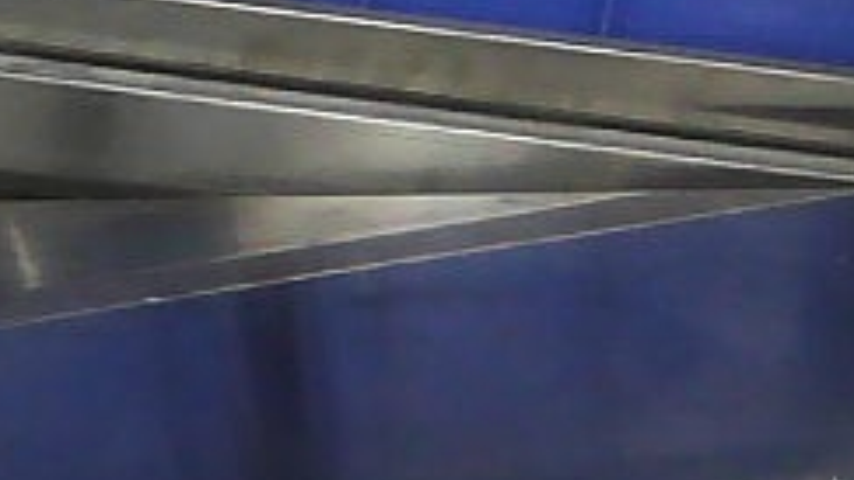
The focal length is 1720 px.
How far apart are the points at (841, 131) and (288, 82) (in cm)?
22.5
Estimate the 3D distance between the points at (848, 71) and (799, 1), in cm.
3.6
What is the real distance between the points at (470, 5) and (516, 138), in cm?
6.4
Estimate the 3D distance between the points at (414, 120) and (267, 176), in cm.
7.0
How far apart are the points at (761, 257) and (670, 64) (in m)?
0.100
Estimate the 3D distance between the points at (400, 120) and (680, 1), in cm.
13.0
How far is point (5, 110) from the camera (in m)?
0.655
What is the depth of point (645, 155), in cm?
69.5
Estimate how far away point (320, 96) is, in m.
0.696
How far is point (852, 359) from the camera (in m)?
0.765
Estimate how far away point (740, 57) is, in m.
0.717
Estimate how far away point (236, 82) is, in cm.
69.3
